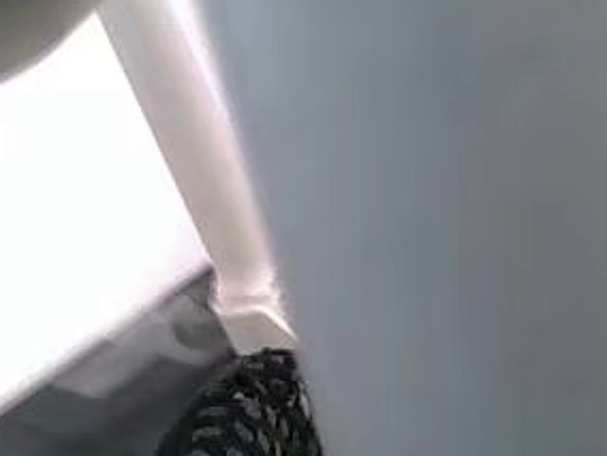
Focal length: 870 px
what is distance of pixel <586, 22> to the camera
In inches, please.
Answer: 1.8 inches.
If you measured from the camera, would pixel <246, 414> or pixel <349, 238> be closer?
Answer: Pixel <349, 238>.
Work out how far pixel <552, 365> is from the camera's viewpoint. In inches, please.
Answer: 2.0 inches.
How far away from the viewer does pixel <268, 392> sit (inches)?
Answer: 3.2 inches.
